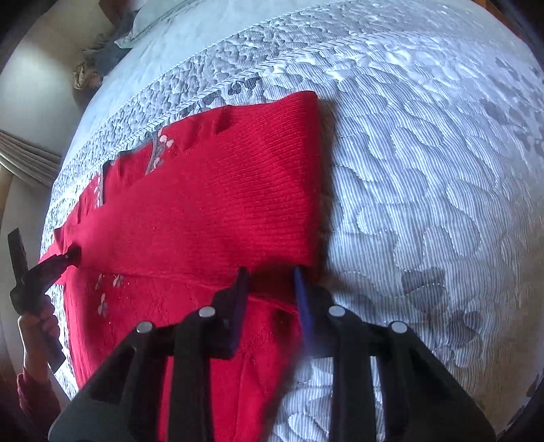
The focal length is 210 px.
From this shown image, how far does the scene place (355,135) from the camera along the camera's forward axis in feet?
0.390

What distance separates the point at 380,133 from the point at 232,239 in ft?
0.388

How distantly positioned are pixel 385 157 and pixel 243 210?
9.4 centimetres

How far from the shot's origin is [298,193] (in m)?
0.116

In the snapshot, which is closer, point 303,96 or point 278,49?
point 303,96

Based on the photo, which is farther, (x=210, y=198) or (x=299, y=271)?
(x=210, y=198)

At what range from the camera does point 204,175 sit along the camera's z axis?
152 millimetres

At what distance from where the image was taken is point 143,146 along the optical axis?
0.236 metres

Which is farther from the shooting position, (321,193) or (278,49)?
(278,49)

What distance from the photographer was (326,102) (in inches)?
5.32

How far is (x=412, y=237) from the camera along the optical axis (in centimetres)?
9.0

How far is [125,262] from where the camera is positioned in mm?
174

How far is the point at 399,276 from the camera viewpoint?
3.49 inches

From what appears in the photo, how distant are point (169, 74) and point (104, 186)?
234mm

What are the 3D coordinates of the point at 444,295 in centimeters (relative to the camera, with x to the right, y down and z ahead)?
(8.6, 3.6, 7.3)

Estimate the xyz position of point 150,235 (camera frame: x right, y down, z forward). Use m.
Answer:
(-0.111, 0.011, 0.167)

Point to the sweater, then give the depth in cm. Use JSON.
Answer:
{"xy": [220, 211], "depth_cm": 13.8}

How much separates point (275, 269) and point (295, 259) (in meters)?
0.013
